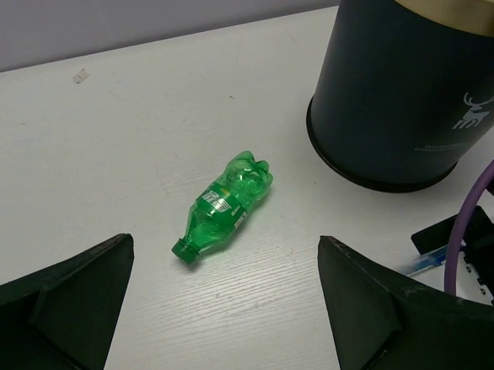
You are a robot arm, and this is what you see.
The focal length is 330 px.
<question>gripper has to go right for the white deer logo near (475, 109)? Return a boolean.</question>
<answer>true</answer>
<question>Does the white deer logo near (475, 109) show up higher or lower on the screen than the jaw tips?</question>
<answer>higher</answer>
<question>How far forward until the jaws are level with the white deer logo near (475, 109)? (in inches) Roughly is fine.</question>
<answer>~8 in</answer>
